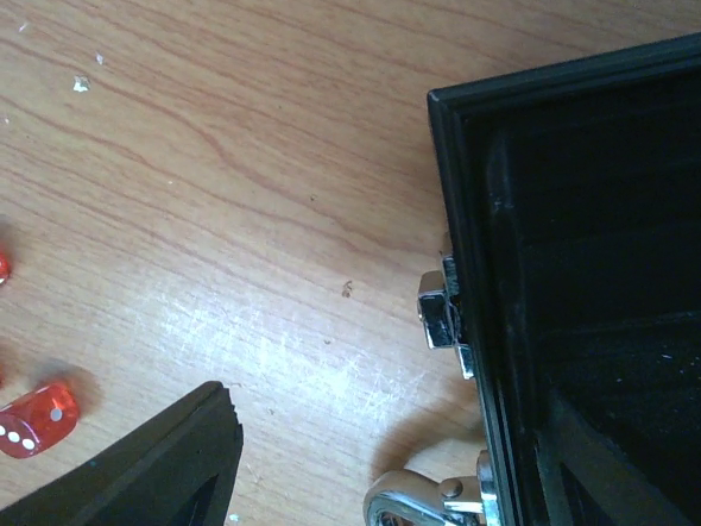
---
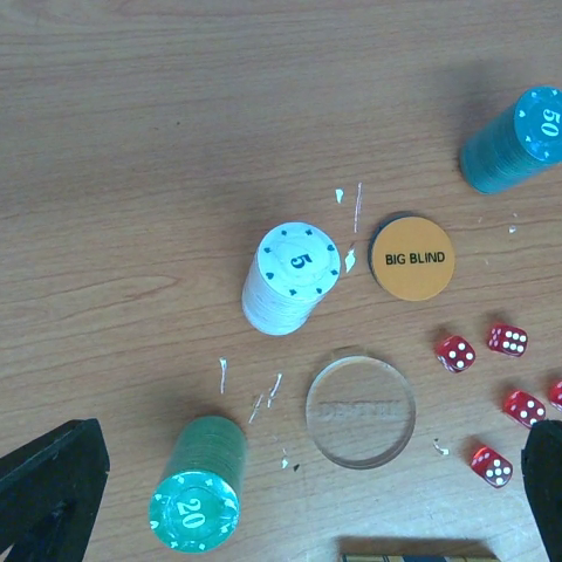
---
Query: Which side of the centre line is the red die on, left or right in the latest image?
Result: Right.
